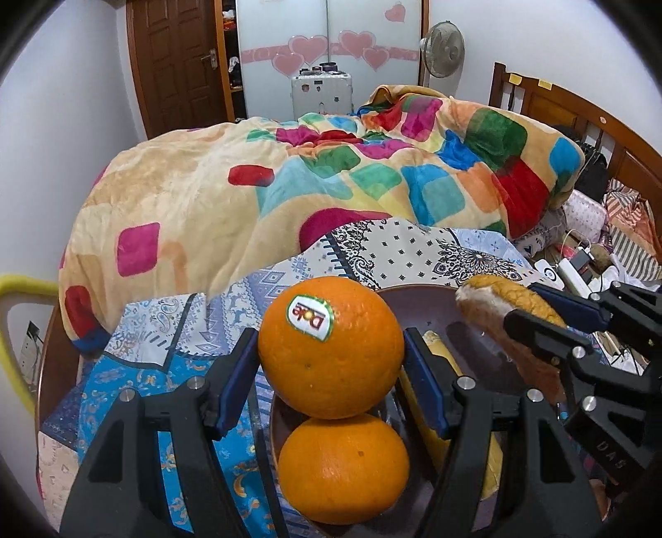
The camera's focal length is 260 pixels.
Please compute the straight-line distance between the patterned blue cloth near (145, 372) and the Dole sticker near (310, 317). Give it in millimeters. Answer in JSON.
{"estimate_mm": 233}
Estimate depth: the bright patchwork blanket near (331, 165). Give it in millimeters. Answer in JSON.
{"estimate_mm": 468}
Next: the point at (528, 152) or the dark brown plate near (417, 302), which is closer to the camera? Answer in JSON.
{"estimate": "dark brown plate near (417, 302)"}
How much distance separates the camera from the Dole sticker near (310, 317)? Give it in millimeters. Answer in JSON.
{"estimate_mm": 90}
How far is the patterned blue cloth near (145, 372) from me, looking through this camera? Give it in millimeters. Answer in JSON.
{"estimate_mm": 195}
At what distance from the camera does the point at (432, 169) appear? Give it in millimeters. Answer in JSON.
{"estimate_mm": 440}
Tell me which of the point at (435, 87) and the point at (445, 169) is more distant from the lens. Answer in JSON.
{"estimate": "point at (435, 87)"}
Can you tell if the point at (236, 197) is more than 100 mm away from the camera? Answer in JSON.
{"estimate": true}
